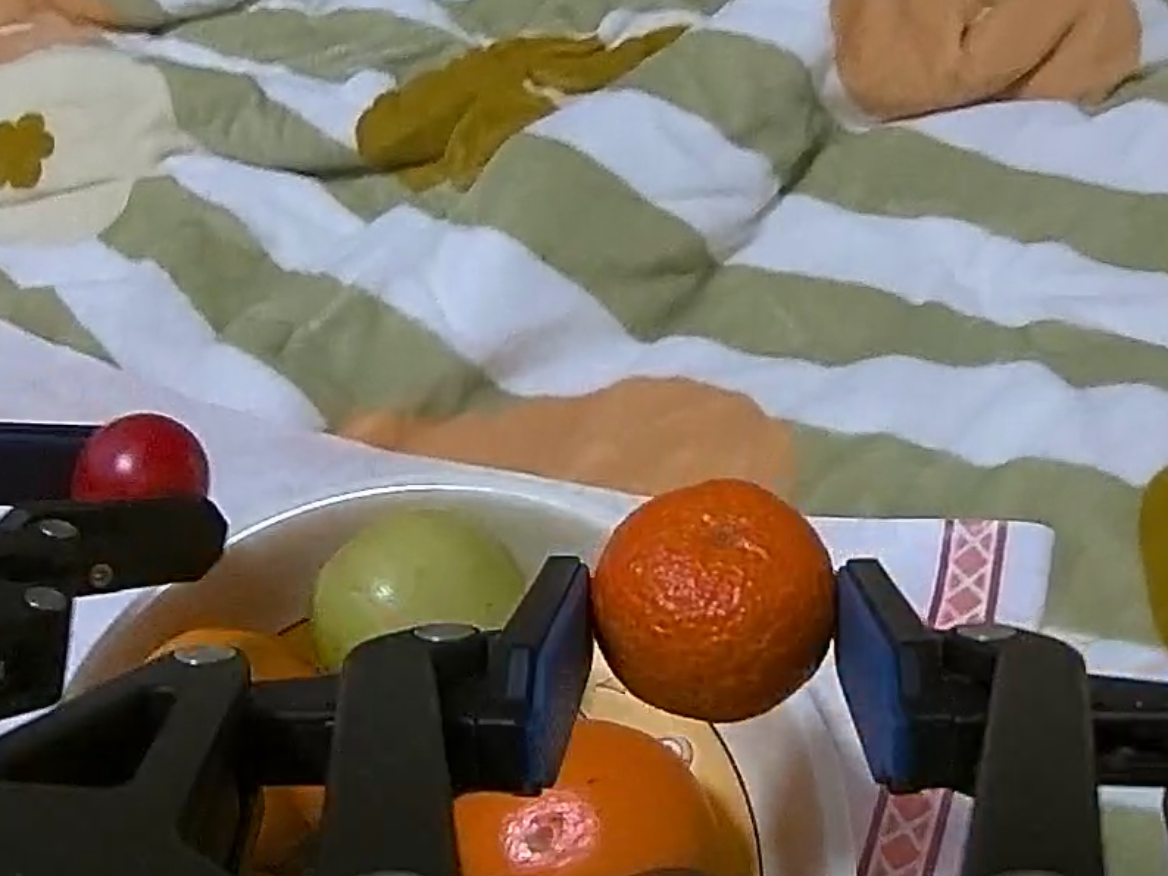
- The tangerine at (x=709, y=584) width? Measure in millimetres.
- about 30 millimeters
- Give me the depth of the tangerine at (x=709, y=584). Measure in millimetres.
- about 128 millimeters
- What is the depth value of the red cherry-like fruit? Measure in millimetres.
- about 210 millimeters
